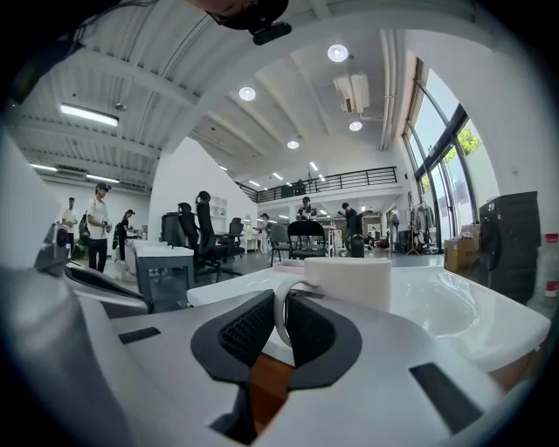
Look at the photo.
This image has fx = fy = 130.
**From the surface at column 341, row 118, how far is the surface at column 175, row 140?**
19.2 ft

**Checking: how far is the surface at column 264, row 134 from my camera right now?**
19.1 ft

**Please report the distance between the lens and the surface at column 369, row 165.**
15.9 ft

